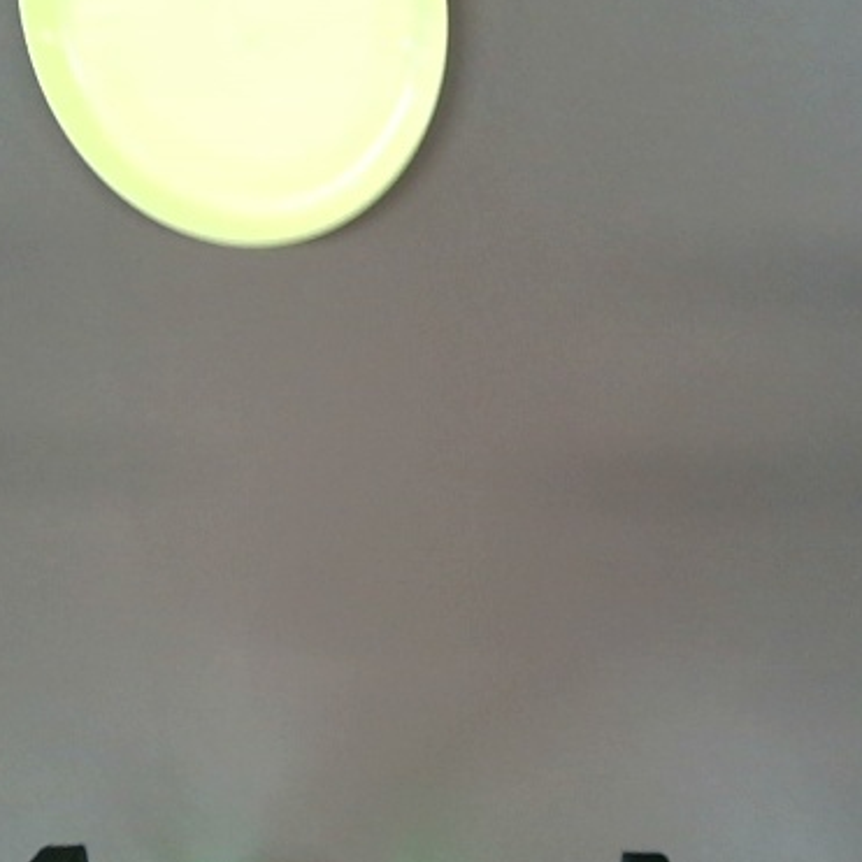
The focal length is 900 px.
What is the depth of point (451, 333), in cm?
47.1
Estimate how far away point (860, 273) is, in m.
0.453
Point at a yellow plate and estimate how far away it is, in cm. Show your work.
Location: (245, 112)
Endpoints: (56, 116), (431, 116)
Size in pixels = 431 − 56 = 375 px
Real size ≈ 17.3 cm
Depth = focal length × real size ÷ size in pixels = 900 × 17.3 ÷ 375 = 41.5 cm
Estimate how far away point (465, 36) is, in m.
0.404
